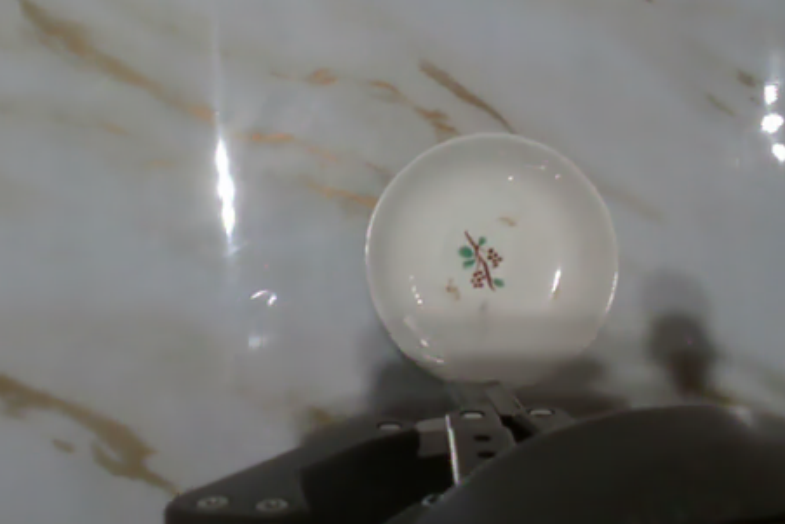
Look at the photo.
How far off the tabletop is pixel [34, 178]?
It's 0.0 inches up.

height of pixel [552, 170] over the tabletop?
Its height is 0.6 inches.

